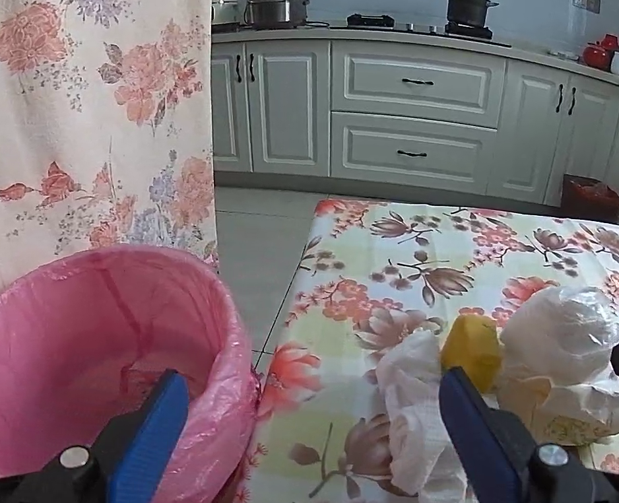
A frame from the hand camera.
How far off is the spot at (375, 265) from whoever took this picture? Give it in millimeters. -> From the look of it, the spot at (375, 265) is 438 mm from the camera.
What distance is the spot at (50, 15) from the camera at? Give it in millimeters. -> Seen from the camera, the spot at (50, 15) lies at a depth of 283 mm.
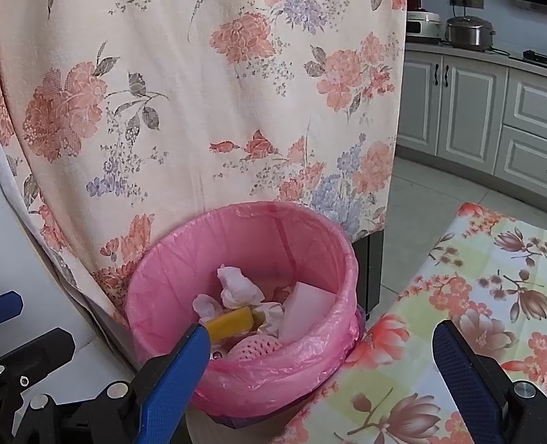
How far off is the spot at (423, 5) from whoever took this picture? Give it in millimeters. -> From the look of it, the spot at (423, 5) is 1662 mm from the camera.
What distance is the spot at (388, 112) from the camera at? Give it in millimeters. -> Seen from the camera, the spot at (388, 112) lies at a depth of 588 mm.
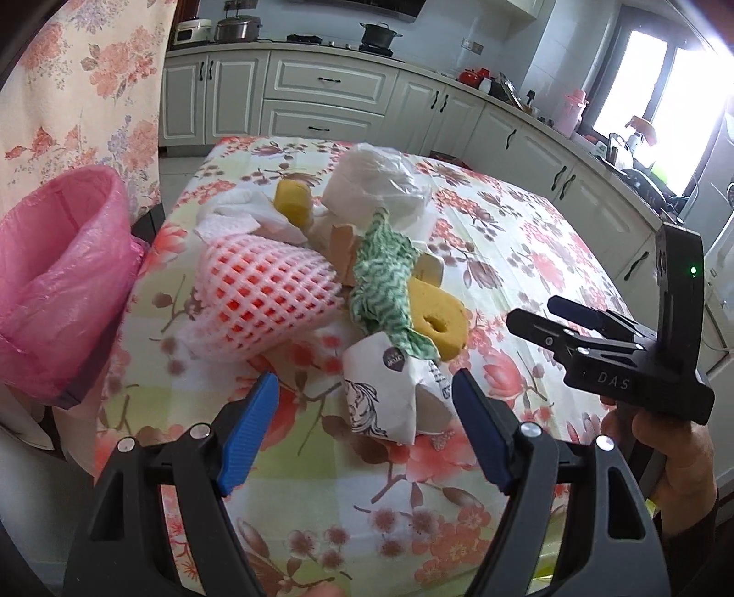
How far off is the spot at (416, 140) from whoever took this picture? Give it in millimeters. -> From the look of it, the spot at (416, 140) is 1573 mm from the camera.
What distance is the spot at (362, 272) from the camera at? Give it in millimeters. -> Seen from the camera, the spot at (362, 272) lies at a depth of 178 mm.
